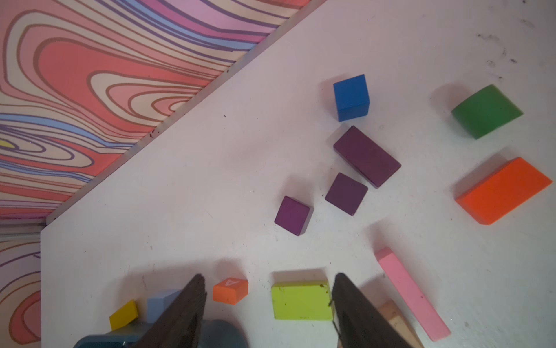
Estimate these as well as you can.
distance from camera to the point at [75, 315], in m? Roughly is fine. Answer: 0.36 m.
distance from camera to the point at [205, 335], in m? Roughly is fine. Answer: 0.20 m.
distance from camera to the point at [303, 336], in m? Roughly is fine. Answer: 0.21 m.
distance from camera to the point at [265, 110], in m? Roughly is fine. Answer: 0.27 m.
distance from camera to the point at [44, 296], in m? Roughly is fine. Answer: 0.41 m.
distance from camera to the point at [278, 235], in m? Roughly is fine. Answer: 0.24 m.
